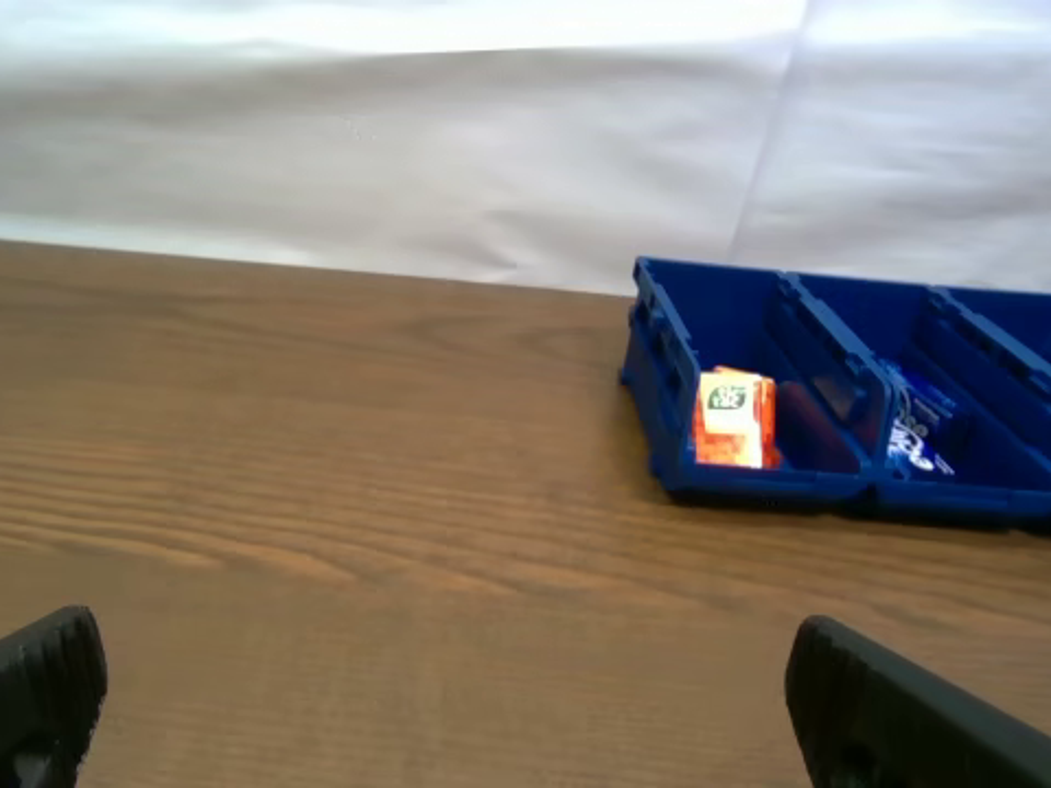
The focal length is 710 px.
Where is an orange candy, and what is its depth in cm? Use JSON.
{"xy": [736, 416], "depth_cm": 37.7}
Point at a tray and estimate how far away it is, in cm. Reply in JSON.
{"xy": [776, 487], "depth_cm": 36.0}
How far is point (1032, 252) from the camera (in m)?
0.554
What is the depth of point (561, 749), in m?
0.258
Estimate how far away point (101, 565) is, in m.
0.317
